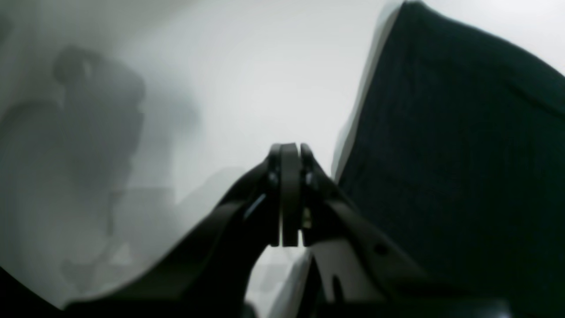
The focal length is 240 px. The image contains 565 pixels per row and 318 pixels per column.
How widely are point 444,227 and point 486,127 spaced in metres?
0.09

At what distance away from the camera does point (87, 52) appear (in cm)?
21.1

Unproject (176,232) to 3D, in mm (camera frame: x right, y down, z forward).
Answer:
(-90, 58, 194)

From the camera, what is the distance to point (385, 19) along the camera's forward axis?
20.9 cm

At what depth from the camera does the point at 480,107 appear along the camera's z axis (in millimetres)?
197

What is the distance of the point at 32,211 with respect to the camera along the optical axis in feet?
0.64

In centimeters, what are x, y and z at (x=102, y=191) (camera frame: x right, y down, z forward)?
(-15.5, 2.5, 19.9)

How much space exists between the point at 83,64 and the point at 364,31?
250 millimetres

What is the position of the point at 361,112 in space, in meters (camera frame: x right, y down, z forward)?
(0.062, -0.040, 0.199)

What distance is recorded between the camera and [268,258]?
0.614 ft

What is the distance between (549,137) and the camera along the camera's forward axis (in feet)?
0.62

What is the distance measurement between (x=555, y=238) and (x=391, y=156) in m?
0.14

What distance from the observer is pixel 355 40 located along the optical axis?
8.19 inches

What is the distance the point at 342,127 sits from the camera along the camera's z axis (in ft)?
0.65

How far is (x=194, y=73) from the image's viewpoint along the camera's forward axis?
0.690ft

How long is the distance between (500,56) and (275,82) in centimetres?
19.2

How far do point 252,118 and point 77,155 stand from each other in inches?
5.97

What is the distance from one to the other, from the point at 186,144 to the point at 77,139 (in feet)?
0.30
